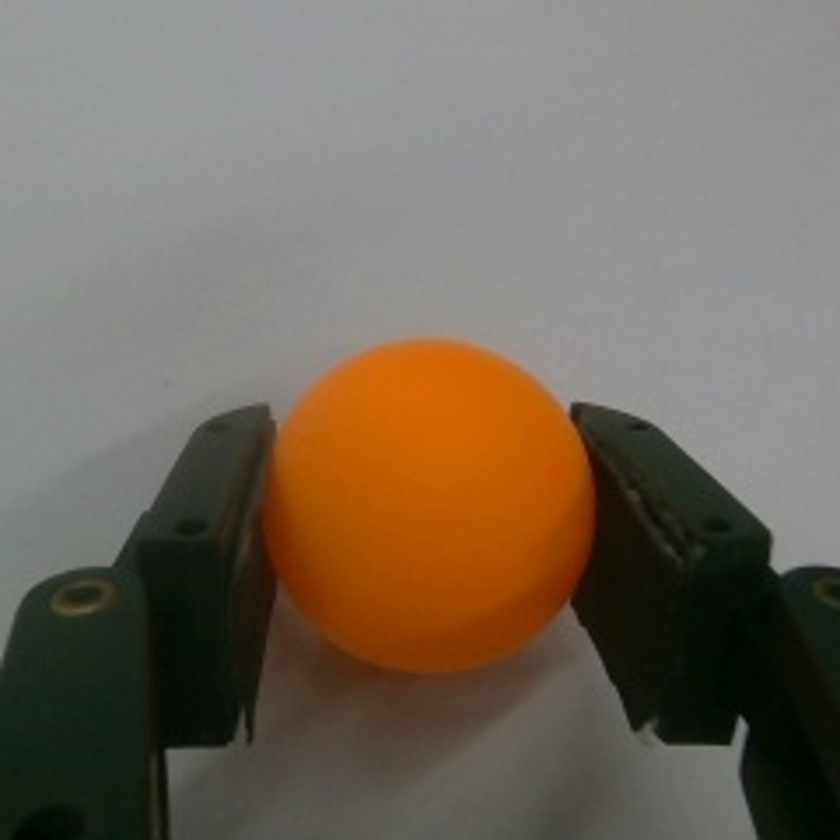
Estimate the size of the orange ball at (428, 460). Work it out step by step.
Real span: about 3.5 cm
Edges: (428, 341), (428, 670)
Span in the image = 670 - 341 = 329 px
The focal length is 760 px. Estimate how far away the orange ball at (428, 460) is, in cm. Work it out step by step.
Distance from the camera = focal length * real span / span in the image = 760 * 3.5 / 329 = 8.1 cm
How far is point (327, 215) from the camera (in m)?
0.152
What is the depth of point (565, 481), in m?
0.080
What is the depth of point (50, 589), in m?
0.069
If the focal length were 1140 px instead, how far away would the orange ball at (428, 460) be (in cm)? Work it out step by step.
Distance from the camera = focal length * real span / span in the image = 1140 * 3.5 / 329 = 12.1 cm
